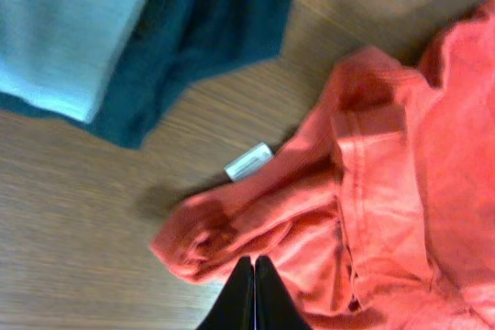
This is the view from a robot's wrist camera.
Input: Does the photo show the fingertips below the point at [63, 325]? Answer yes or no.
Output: No.
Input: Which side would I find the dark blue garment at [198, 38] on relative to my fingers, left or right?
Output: Left, judging by the image.
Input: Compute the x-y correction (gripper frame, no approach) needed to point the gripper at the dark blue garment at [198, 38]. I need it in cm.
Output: The alignment correction needed for the dark blue garment at [198, 38] in gripper coordinates is 3.0 cm to the left and 6.4 cm up.
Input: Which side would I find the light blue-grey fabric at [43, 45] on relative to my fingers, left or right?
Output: Left, judging by the image.
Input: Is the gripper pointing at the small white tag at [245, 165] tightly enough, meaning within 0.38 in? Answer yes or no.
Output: no
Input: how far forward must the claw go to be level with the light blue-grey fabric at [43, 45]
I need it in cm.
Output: Around 3.4 cm to go.
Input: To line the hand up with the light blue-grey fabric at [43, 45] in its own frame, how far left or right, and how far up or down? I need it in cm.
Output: Shift 7.0 cm to the left and 6.5 cm up.
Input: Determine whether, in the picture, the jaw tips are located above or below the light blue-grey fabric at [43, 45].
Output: In the picture, the jaw tips are below the light blue-grey fabric at [43, 45].
